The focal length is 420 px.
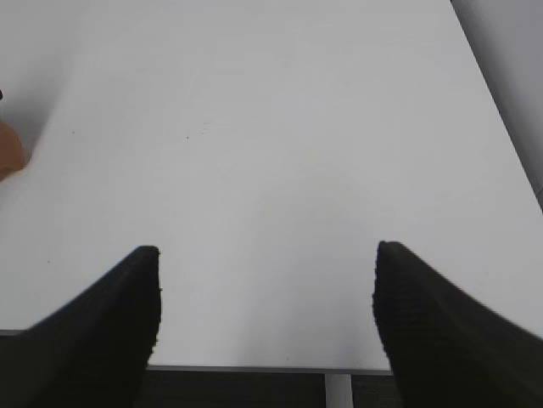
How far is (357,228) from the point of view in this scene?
1.297 feet

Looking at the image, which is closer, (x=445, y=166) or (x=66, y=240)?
(x=66, y=240)

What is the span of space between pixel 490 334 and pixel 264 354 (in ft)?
0.92

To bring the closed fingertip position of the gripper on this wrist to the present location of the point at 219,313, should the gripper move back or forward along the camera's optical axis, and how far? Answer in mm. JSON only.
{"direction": "forward", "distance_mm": 228}

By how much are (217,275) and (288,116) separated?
207 millimetres

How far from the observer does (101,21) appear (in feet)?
1.94

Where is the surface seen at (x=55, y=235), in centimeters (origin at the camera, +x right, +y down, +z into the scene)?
(-20.3, 4.4, 39.1)

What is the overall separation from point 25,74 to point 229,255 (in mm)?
370

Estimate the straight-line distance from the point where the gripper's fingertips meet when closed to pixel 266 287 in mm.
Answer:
248

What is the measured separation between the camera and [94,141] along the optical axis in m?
0.46

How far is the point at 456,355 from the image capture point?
74 mm

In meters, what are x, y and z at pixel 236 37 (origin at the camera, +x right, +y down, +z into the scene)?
(-0.051, -0.205, 0.570)

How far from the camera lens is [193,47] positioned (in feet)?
1.83

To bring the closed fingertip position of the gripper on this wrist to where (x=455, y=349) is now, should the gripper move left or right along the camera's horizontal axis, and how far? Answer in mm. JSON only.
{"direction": "right", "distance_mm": 33}

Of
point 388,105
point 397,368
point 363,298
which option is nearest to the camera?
point 397,368

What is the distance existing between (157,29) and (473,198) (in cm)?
45.7

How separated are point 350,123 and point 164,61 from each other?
255 mm

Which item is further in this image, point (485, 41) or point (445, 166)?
point (485, 41)

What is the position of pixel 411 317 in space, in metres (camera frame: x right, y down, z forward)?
(0.031, 0.029, 0.094)

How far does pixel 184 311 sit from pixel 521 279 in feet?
0.96

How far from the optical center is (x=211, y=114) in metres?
0.49

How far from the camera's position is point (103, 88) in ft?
1.68

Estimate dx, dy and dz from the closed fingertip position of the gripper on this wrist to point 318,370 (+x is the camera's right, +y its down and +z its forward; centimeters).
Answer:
(3.6, 11.6, 20.5)

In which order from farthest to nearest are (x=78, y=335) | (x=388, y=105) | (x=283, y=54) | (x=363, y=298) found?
(x=283, y=54), (x=388, y=105), (x=363, y=298), (x=78, y=335)

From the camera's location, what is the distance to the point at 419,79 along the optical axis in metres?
0.52

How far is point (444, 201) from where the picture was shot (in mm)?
413

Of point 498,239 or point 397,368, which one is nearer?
point 397,368
